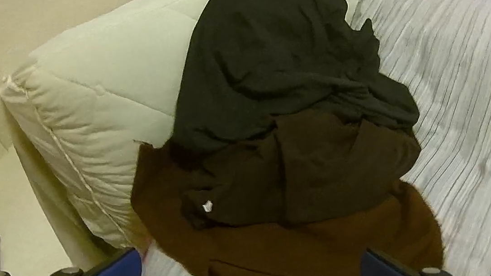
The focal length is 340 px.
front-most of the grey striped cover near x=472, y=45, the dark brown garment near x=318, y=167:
The dark brown garment.
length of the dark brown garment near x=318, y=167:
32.7 centimeters.
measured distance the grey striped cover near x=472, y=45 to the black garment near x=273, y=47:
39.5 centimeters.
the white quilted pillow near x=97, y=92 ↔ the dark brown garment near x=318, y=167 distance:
31.9 centimeters.
